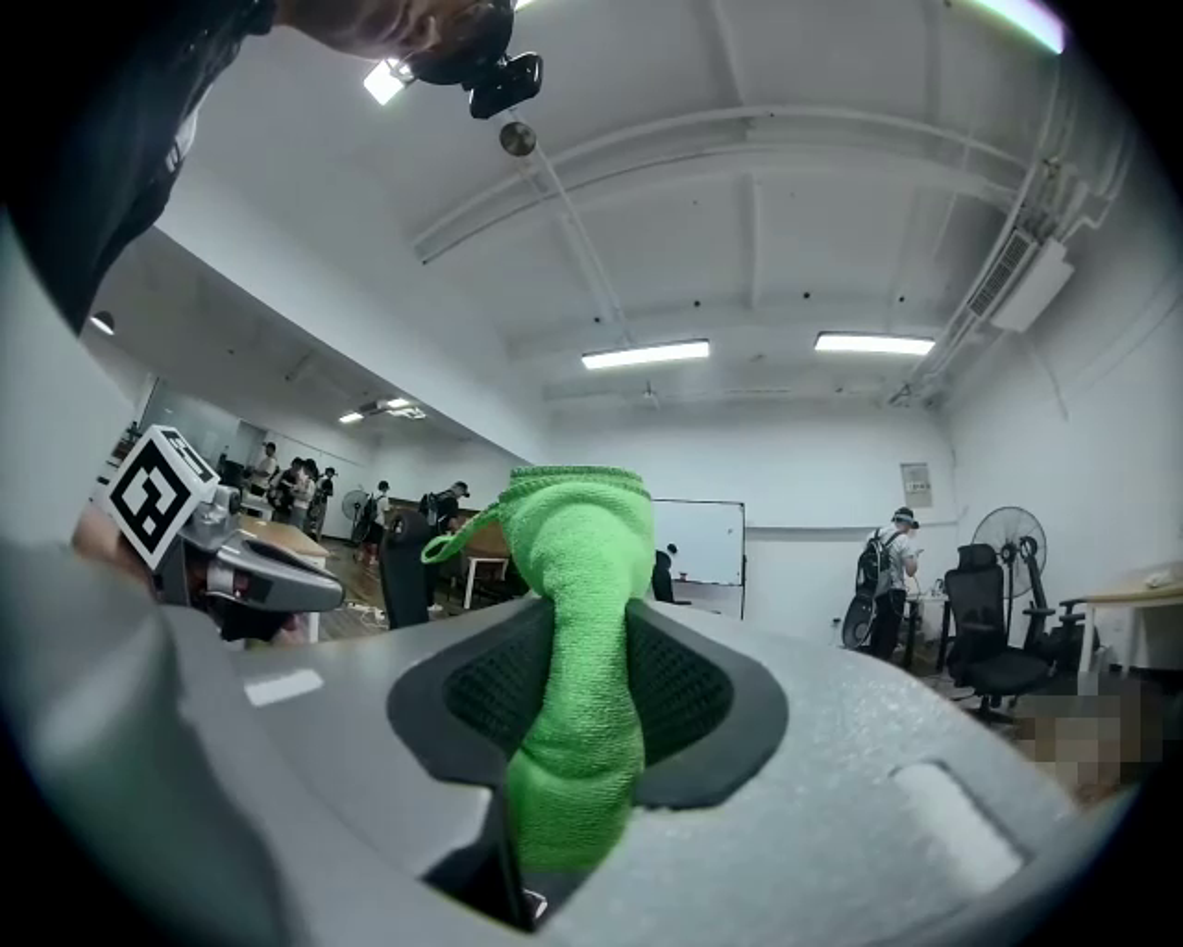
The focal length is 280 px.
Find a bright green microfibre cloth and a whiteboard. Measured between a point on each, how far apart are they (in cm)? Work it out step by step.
Bright green microfibre cloth: at (577, 528), depth ≈ 10.5 cm
Whiteboard: at (705, 531), depth ≈ 286.4 cm
Gap across the image ≈ 142.9 cm
Depth gap = 286.4 - 10.5 = 275.9 cm
Total distance = √(gap across the image² + depth gap²) = √(142.9² + 275.9²) = 310.7 cm
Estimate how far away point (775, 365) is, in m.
2.807
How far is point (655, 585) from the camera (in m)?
2.265
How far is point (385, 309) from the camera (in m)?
1.819
